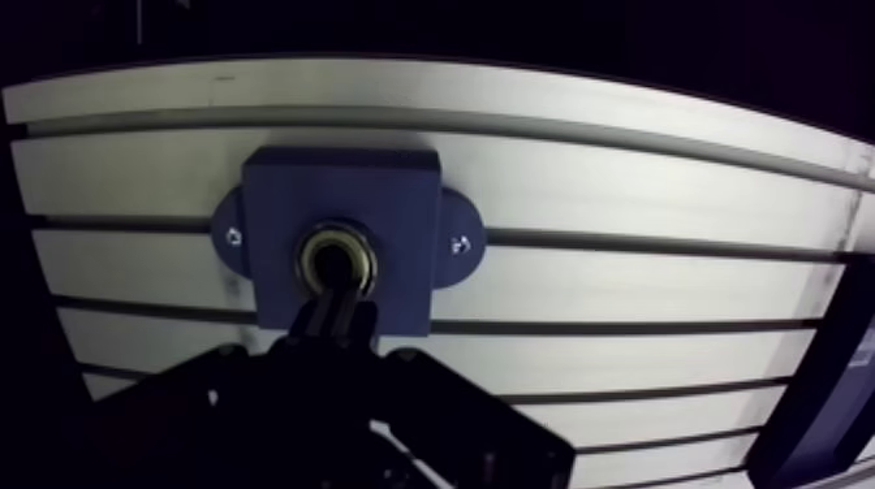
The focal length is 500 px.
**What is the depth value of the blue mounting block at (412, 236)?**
190 mm

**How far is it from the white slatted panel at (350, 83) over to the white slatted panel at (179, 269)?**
123 mm

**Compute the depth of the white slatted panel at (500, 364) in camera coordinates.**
256 mm

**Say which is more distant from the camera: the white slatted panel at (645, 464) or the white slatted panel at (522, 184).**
The white slatted panel at (645, 464)

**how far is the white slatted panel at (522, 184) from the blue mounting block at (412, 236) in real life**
55 mm

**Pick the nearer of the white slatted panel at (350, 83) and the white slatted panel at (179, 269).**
The white slatted panel at (350, 83)

